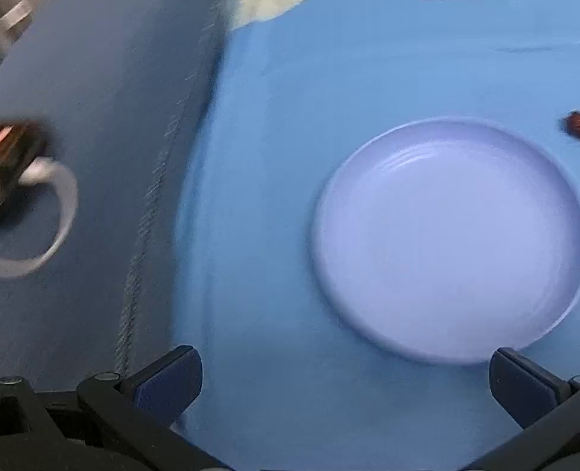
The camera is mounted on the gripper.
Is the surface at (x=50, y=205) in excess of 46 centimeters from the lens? Nope
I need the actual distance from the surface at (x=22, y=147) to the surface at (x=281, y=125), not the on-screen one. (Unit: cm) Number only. 24.1
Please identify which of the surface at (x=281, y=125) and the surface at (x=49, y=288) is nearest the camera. surface at (x=49, y=288)
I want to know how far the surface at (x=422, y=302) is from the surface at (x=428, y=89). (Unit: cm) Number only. 21.7
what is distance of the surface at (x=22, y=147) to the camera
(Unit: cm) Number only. 24.3
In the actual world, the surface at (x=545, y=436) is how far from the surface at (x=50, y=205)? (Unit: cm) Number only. 27.5
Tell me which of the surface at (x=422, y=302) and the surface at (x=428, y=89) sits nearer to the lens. surface at (x=422, y=302)
